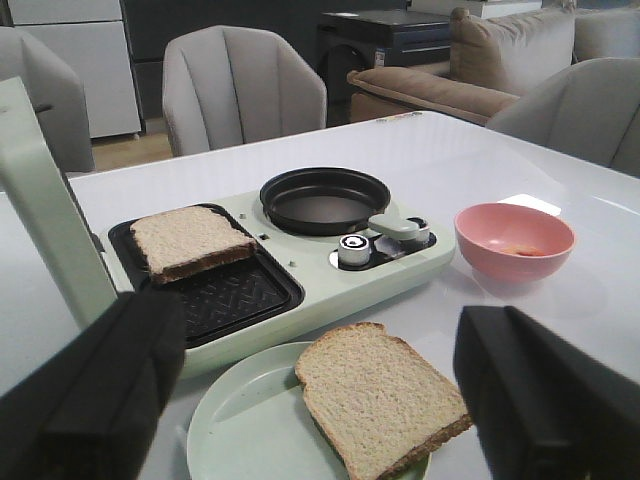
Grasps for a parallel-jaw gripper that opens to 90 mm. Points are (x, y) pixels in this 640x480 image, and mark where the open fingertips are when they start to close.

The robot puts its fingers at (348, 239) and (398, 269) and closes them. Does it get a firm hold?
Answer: No

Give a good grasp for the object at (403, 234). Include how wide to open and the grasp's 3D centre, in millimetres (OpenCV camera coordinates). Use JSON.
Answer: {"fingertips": [[359, 231], [427, 258]], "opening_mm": 85, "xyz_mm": [76, 28, 523]}

